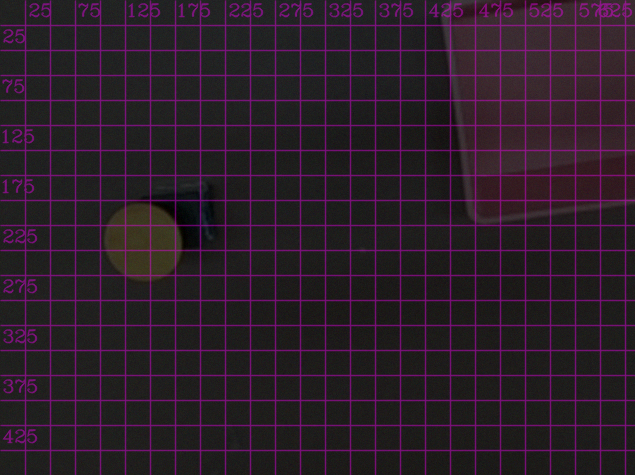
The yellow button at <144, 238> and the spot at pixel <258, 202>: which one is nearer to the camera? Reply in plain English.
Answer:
Of the two, the yellow button at <144, 238> and the spot at pixel <258, 202>, the one nearest the camera is the yellow button at <144, 238>.
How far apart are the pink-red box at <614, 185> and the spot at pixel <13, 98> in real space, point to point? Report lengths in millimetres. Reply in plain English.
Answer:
Straight-line distance, the pink-red box at <614, 185> to the spot at pixel <13, 98>: 329mm.
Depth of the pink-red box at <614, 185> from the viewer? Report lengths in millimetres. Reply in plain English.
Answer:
The depth of the pink-red box at <614, 185> is 472mm.
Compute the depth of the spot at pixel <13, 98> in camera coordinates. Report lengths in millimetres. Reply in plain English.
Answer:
The spot at pixel <13, 98> is at a depth of 526mm.
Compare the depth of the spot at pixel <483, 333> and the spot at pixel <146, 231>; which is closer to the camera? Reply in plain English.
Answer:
When the spot at pixel <483, 333> and the spot at pixel <146, 231> are compared by distance to the camera, the closer is the spot at pixel <146, 231>.
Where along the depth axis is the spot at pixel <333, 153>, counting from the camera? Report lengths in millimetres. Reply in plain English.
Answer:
In this image, the depth of the spot at pixel <333, 153> is roughly 523mm.
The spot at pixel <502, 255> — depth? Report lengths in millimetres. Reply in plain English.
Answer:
The camera's distance to the spot at pixel <502, 255> comes out to 532mm.
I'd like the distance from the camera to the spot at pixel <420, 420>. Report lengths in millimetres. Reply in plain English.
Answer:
The distance between the lens and the spot at pixel <420, 420> is 561mm.
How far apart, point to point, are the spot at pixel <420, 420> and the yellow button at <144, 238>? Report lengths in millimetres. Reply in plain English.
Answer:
The real-world distance between the spot at pixel <420, 420> and the yellow button at <144, 238> is approximately 208mm.
